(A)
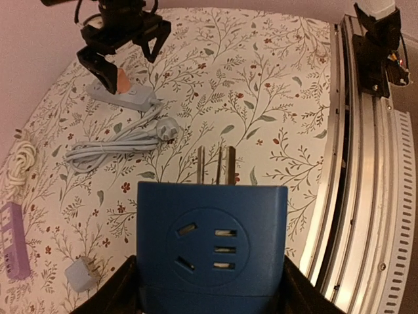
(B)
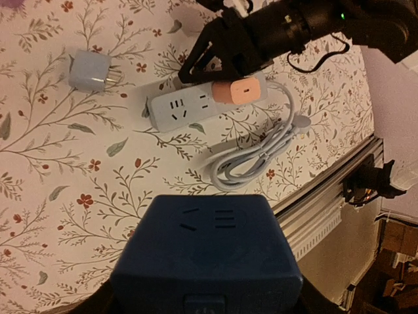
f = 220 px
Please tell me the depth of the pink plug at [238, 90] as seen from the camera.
24.3 centimeters
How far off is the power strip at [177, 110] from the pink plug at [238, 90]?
7.3 centimeters
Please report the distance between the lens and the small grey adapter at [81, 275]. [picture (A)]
25.4 centimeters
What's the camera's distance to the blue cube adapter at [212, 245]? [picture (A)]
7.6 centimeters
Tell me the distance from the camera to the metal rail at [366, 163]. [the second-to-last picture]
28.5 centimeters
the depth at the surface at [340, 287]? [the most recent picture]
59.2 centimeters
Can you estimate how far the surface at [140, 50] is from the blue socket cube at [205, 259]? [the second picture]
26.7 centimeters
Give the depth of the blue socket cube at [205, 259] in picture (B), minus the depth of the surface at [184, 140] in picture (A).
-29.4 centimeters
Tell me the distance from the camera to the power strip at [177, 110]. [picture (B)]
25.2 centimeters
